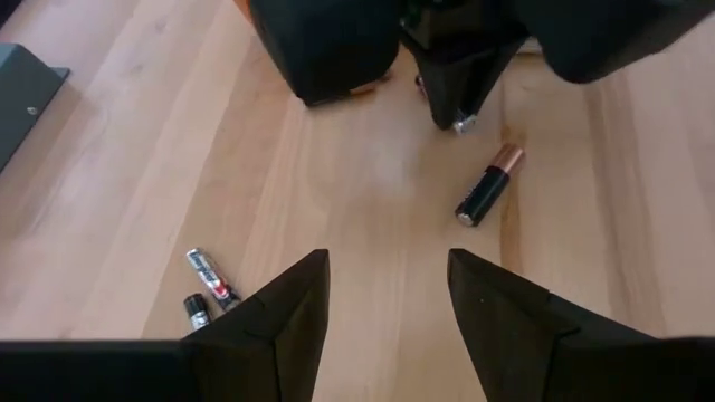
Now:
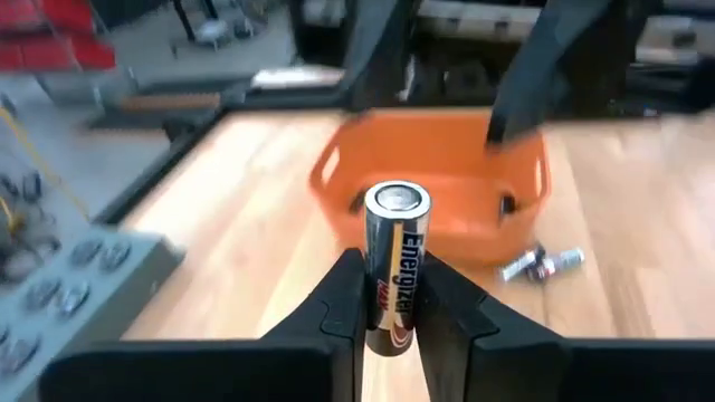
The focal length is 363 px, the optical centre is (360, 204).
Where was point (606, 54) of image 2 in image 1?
out of view
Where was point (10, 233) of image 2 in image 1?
out of view
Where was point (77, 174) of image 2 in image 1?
out of view
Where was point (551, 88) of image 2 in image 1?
moved
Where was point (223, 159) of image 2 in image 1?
out of view
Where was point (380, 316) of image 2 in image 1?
moved
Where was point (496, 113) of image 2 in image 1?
moved
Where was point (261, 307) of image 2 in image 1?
[164, 115]
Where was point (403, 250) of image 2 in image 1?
moved
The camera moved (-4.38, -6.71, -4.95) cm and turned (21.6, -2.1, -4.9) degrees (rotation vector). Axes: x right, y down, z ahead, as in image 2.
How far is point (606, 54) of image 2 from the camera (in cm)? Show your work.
In image 1: out of view, so can't triangulate
Depth ≈ 12.3 cm
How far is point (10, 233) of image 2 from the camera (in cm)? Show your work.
In image 1: out of view, so can't triangulate
Depth ≈ 195.8 cm
